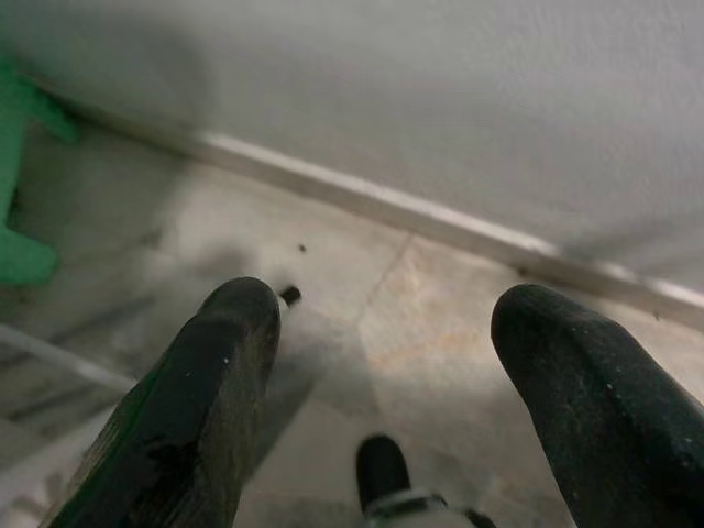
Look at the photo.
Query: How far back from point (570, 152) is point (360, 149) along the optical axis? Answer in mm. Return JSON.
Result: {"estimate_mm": 148}
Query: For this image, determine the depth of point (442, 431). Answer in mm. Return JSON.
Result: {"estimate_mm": 628}
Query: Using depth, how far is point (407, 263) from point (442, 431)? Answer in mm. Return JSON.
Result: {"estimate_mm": 253}
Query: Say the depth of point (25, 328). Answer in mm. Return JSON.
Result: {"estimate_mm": 824}
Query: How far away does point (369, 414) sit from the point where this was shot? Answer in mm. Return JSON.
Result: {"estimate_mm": 642}
